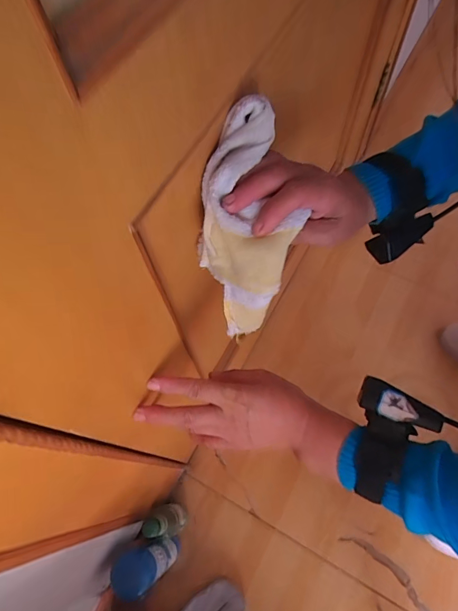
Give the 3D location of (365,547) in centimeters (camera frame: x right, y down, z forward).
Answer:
(25.4, 44.9, 72.7)

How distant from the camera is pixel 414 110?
1315 mm

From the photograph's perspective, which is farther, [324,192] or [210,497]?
[210,497]

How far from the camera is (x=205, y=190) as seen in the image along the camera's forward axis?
1.052 ft

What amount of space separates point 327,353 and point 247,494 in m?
0.331

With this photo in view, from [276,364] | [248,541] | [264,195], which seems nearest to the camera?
[264,195]

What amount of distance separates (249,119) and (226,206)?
0.065 m

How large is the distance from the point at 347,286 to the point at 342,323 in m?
0.087

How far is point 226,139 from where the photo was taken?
0.305 meters

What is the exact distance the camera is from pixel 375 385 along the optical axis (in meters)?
0.368

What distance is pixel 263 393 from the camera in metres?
0.370

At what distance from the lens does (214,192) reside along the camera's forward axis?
11.85 inches

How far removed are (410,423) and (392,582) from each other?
0.547m

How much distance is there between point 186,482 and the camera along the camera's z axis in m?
0.765

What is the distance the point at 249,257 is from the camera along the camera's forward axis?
1.003 feet

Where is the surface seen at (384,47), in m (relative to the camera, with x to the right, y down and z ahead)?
(0.273, -0.454, 0.701)

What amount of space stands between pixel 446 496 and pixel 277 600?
0.544 meters

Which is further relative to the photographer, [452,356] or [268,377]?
[452,356]

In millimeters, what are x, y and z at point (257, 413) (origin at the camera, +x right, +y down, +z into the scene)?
(26, 101, 365)

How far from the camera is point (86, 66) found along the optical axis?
15.2 cm

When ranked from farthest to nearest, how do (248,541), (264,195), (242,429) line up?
(248,541)
(242,429)
(264,195)

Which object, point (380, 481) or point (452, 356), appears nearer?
point (380, 481)
